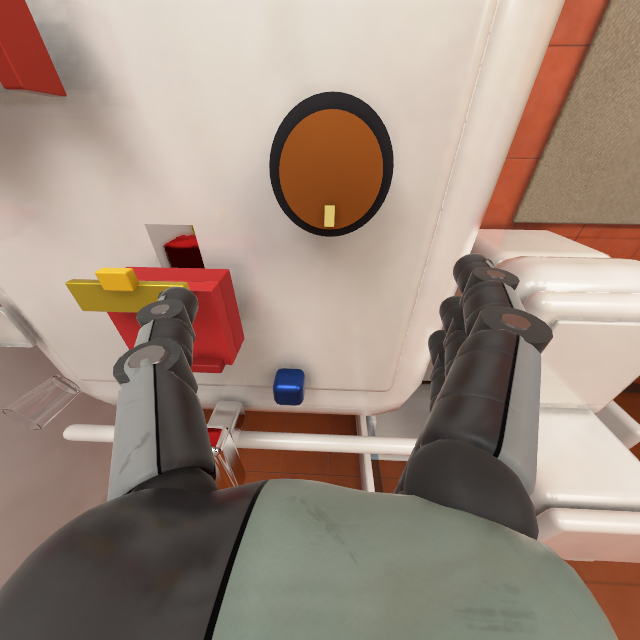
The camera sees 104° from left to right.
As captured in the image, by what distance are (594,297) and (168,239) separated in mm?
1025

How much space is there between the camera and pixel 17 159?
0.979 ft

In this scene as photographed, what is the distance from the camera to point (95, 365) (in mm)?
512

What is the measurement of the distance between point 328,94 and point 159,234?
27.8 cm

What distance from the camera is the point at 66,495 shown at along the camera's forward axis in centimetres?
99.5

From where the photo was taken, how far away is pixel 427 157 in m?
0.28

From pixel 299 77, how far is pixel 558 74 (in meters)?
1.24

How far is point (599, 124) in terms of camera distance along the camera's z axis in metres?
0.93

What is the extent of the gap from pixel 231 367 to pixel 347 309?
268 mm

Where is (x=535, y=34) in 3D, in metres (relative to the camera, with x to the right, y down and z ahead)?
(0.218, -0.288, 0.249)

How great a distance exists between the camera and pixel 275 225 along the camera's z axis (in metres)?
0.33

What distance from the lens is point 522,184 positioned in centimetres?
107.2

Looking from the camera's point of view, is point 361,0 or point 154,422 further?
point 361,0

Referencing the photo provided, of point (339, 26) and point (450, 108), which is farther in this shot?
point (450, 108)

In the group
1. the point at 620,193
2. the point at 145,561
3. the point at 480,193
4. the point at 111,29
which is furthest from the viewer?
the point at 620,193

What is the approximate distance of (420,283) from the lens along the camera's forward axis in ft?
1.26

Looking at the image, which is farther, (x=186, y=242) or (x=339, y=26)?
(x=186, y=242)

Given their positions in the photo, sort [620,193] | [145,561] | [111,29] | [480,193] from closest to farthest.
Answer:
[145,561] < [111,29] < [480,193] < [620,193]

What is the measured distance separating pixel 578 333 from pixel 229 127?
97.1 cm

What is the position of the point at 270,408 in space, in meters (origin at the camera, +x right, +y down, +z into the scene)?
(-0.123, 0.219, 0.610)

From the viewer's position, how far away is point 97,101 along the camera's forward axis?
10.39 inches

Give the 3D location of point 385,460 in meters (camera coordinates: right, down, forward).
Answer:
(0.358, 0.768, 1.345)

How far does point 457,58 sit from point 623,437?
1.79 meters
